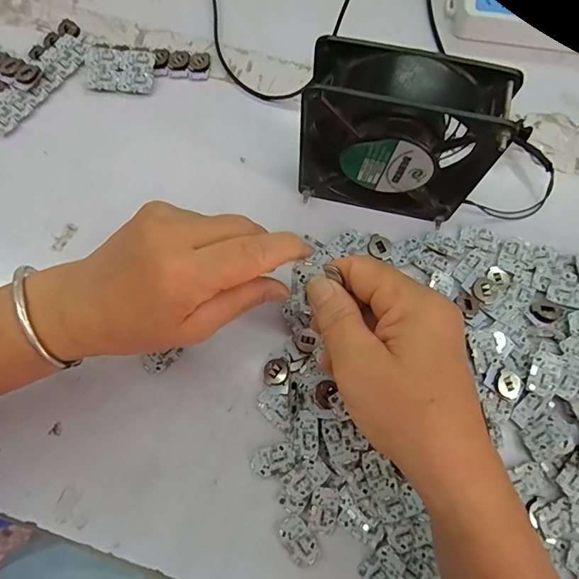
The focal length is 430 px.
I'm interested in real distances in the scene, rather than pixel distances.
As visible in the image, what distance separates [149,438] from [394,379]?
193mm

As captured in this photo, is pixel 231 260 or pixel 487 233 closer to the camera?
pixel 231 260

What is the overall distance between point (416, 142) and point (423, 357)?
0.143m

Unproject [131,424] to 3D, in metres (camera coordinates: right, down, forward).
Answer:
(-0.110, 0.094, 0.299)

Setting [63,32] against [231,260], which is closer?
[231,260]

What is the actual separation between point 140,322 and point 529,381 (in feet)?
0.841

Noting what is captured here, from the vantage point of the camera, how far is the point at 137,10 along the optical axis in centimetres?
40.2

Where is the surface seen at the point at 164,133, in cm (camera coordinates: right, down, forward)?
(-10.5, -13.1, 36.0)

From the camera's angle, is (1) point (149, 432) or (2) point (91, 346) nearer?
(2) point (91, 346)

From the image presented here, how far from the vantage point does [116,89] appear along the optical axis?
372 millimetres

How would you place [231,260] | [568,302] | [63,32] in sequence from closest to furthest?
[231,260]
[568,302]
[63,32]

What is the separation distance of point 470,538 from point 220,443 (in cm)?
17.1

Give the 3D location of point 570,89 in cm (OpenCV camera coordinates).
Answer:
(24.3, -17.3, 37.0)

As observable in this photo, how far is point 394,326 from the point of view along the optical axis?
19.4cm

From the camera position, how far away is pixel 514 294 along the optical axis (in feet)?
1.039

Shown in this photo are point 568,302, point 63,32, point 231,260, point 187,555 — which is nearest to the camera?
point 231,260

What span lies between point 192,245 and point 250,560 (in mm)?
211

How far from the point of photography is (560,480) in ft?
0.910

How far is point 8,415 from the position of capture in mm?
302

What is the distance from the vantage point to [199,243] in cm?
20.5

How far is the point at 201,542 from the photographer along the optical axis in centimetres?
27.9

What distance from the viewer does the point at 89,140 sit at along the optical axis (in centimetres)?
35.6

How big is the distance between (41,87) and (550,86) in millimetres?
441
